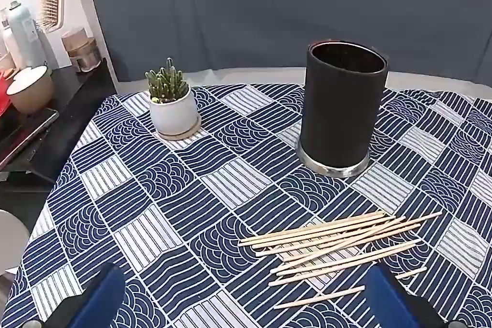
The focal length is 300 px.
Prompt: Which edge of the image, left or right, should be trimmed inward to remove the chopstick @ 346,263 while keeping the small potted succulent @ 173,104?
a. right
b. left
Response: a

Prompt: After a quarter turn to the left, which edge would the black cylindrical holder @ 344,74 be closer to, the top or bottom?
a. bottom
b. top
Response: b

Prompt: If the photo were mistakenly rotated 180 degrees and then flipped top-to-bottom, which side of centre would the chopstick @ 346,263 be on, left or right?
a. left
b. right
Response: a

